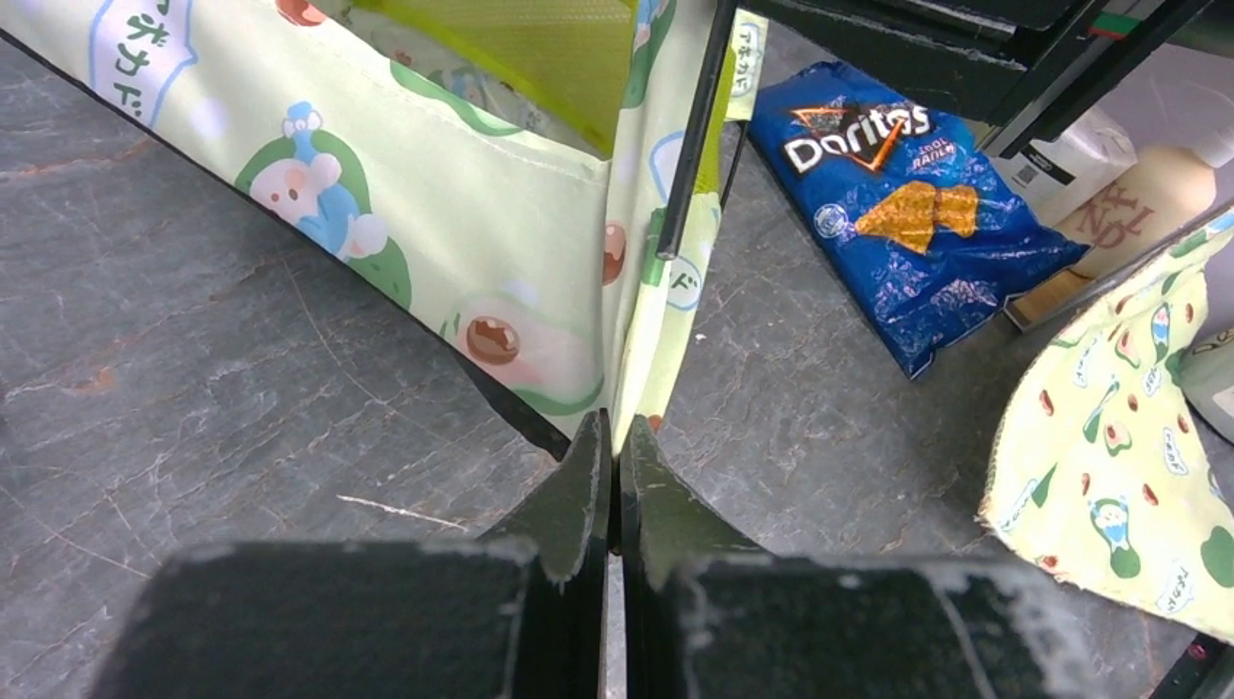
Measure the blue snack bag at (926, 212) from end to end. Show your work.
Real span: about 27.7 cm
Endpoints: (820, 63), (997, 312)
Span in pixels = sqrt((997 - 820)^2 + (312 - 63)^2) = 305 px
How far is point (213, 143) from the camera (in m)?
0.162
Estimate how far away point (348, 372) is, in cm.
36.2
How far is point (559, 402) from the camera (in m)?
0.153
